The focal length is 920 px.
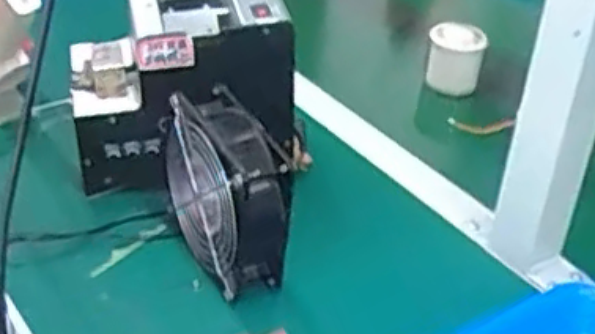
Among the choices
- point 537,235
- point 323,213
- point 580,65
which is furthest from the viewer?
point 323,213

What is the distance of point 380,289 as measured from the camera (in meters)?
0.757

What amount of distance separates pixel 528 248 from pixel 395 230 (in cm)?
10.6

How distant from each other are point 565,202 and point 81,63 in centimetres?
40.4

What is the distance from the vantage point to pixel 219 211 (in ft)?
2.197

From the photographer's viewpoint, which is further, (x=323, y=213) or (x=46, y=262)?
(x=323, y=213)

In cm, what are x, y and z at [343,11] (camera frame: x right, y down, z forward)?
(8.9, -30.1, 179.1)

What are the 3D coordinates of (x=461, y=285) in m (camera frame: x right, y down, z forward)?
(0.127, 0.092, 0.740)

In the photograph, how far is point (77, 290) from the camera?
0.673m

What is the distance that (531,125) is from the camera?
68.2cm

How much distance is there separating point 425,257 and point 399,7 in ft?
3.513

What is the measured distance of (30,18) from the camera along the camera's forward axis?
0.791 m

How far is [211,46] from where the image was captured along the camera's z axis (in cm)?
70.2

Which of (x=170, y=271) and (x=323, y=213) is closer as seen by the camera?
(x=170, y=271)

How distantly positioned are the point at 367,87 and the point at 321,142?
1158 millimetres

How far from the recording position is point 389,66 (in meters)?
1.896

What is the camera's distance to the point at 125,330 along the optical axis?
25.48 inches

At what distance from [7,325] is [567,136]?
43.0cm

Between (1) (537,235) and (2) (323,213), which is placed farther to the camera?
(2) (323,213)

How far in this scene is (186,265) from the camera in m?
0.707

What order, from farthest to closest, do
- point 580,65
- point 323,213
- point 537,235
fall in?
point 323,213
point 537,235
point 580,65

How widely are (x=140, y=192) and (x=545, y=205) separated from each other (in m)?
0.317

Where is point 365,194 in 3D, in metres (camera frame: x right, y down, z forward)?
(0.057, 0.023, 0.793)
